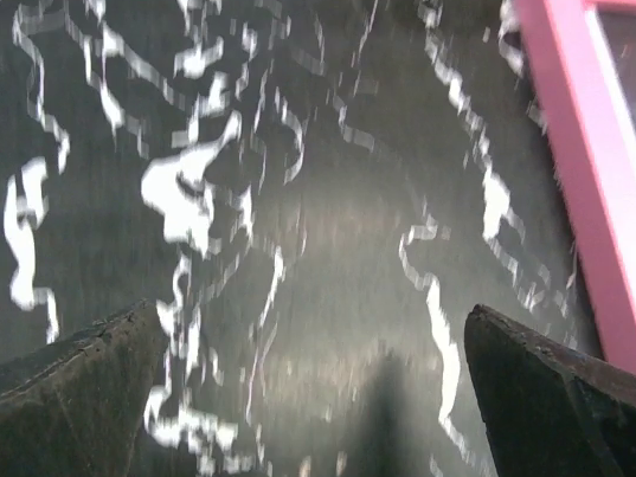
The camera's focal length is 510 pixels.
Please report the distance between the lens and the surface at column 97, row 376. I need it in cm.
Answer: 10.8cm.
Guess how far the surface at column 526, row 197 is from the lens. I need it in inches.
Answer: 8.5in.
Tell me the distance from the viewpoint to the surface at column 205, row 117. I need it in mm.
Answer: 204mm.
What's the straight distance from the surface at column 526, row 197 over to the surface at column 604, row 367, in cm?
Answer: 12.9cm.
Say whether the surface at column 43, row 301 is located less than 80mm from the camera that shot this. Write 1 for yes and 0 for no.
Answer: 0
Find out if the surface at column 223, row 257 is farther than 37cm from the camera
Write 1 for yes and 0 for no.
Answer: 0
